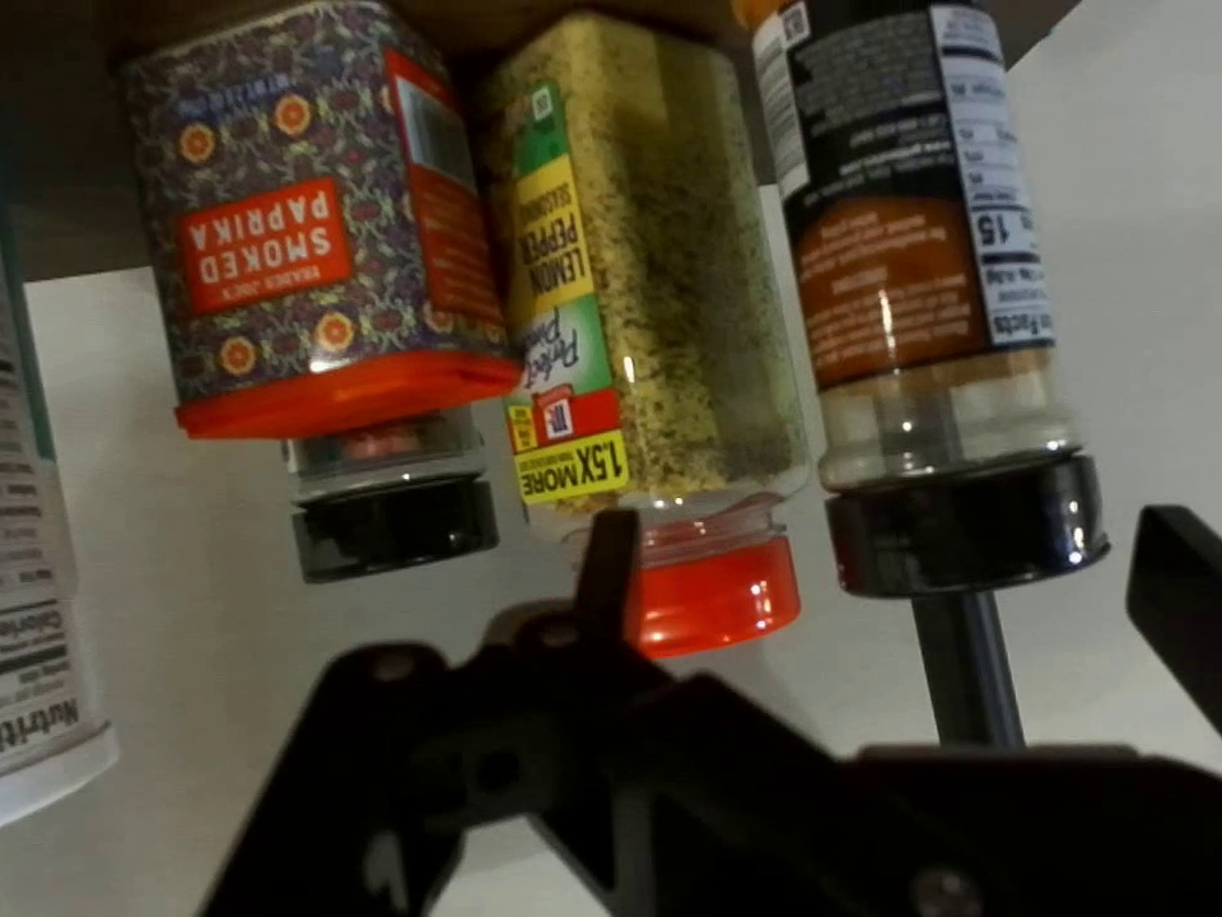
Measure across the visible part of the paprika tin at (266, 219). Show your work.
Real size: about 6.7 cm
Opposite edges: (149, 241), (473, 183)
Size in pixels = sqrt((473 - 149)^2 + (241 - 183)^2) = 329 px
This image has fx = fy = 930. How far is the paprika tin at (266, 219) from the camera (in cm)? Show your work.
Depth = focal length * real size / size in pixels = 930 * 6.7 / 329 = 18.9 cm
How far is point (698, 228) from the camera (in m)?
0.221
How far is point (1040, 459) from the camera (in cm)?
16.9
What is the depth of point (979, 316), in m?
0.172
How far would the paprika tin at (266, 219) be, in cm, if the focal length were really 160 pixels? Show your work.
Depth = focal length * real size / size in pixels = 160 * 6.7 / 329 = 3.3 cm
